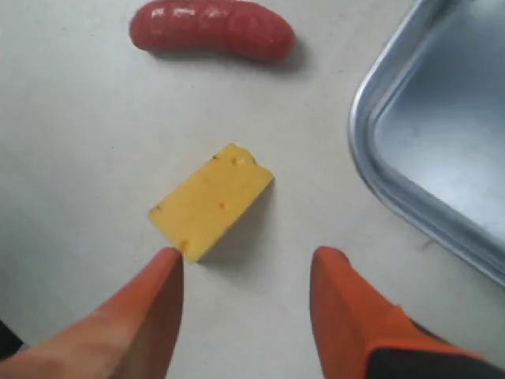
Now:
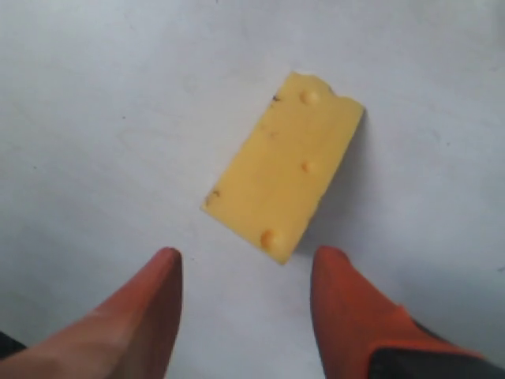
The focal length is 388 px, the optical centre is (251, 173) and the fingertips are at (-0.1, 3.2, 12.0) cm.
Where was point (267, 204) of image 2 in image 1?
[189, 222]
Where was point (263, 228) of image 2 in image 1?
[184, 238]
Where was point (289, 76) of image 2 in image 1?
[229, 145]
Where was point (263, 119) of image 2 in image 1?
[202, 169]
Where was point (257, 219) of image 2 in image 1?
[181, 231]
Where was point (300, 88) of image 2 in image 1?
[233, 155]
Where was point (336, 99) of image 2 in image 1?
[256, 166]
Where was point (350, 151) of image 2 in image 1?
[260, 204]
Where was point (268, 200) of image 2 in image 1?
[191, 220]
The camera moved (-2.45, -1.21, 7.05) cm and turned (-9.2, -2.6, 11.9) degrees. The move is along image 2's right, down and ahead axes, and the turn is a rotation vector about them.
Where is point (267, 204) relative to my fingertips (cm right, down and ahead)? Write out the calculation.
In image 1: (189, 222)
Lens distortion: small
Without the rotation = (189, 222) rotated by (9.2, 2.6, -11.9) degrees = (212, 169)
Shift in x = 212 - 267 = -55 px
Pixels from centre = 212 - 251 = -39 px
Depth = (focal length * move right - pixels from centre * move ahead) / shift = (388 * (-2.45) - (-39) * 7.05) / (-55) = (-950.6 - (-274.95)) / (-55) = -675.65 / (-55) = 12.3 cm
Right of the camera = (x - centre x) * depth / focal length = (267 - 251) * 12.3 / 388 = 0.5 cm
Down from the camera = (y - centre y) * depth / focal length = (204 - 173) * 12.3 / 388 = 1.0 cm
Offset = (right, down, depth) - fingertips = (0.5, 1.0, 12.3) - (-0.1, 3.2, 12.0) = (0.6, -2.2, 0.3) cm
If I closed now, would that point be between the fingertips? no
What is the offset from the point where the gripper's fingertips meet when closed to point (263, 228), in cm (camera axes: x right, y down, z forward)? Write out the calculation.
In image 1: (184, 238)
Lens distortion: small
Without the rotation = (184, 238) rotated by (9.2, 2.6, -11.9) degrees = (211, 186)
Shift in x = 211 - 263 = -52 px
Pixels from centre = 211 - 251 = -40 px
Depth = (focal length * move right - pixels from centre * move ahead) / shift = (388 * (-2.45) - (-40) * 7.05) / (-52) = (-950.6 - (-282)) / (-52) = -668.6 / (-52) = 12.9 cm
Right of the camera = (x - centre x) * depth / focal length = (263 - 251) * 12.9 / 388 = 0.4 cm
Down from the camera = (y - centre y) * depth / focal length = (228 - 173) * 12.9 / 388 = 1.8 cm
Offset = (right, down, depth) - fingertips = (0.4, 1.8, 12.9) - (-0.1, 3.2, 12.0) = (0.5, -1.4, 0.9) cm
If I closed now, would that point be between the fingertips? maybe
